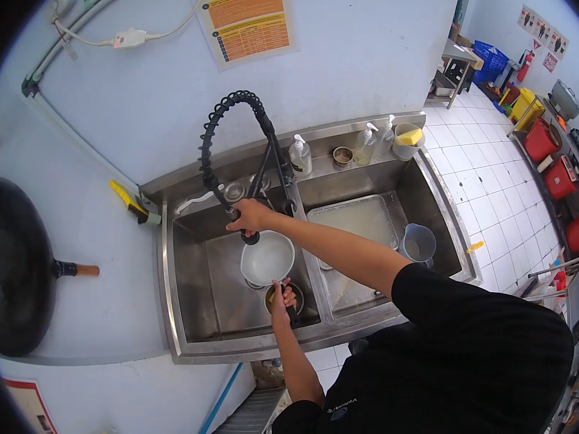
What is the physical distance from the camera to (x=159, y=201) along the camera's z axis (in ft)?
2.881

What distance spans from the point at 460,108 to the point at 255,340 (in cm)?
306.6

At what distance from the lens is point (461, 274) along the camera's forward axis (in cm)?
58.8

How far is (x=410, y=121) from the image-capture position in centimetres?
71.5

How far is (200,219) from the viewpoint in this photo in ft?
3.317

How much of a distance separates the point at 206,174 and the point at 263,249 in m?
0.458

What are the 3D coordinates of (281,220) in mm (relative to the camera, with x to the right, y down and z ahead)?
(-15, 7, 436)

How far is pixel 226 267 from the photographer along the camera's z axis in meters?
1.195

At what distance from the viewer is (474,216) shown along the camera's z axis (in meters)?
1.460

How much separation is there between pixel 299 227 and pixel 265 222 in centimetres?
8.7

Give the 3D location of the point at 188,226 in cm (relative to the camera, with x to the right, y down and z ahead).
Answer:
(-47.8, 4.5, 97.7)

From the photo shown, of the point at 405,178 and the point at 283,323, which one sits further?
the point at 405,178

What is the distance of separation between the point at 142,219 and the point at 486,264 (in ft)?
7.685

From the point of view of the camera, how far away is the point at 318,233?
0.385 m

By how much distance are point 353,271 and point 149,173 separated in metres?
0.815

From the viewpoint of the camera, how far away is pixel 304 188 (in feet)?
2.892

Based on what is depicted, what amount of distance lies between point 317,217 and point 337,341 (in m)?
0.572

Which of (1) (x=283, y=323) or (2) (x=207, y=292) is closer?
(1) (x=283, y=323)

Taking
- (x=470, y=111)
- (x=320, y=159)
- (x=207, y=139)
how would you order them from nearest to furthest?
1. (x=207, y=139)
2. (x=320, y=159)
3. (x=470, y=111)

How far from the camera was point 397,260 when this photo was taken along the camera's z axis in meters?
0.286

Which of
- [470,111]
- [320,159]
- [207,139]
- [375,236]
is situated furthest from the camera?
[470,111]

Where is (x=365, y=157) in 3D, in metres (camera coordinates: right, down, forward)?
(0.292, -0.234, 0.810)

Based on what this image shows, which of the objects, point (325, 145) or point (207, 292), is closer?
point (325, 145)
